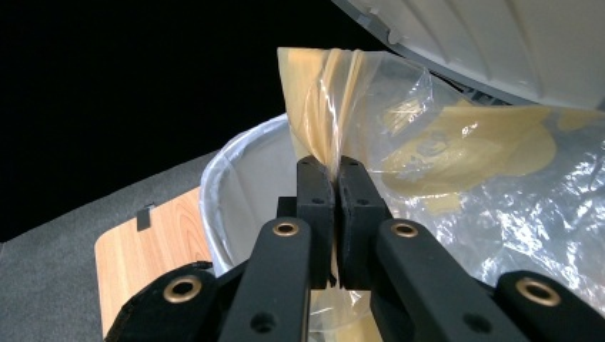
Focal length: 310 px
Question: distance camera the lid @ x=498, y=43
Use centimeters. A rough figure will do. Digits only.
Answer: 16

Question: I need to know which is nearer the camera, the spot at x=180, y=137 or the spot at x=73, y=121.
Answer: spot at x=73, y=121

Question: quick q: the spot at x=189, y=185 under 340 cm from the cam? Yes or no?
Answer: Yes

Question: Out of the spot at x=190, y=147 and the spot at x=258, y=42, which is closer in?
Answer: spot at x=258, y=42

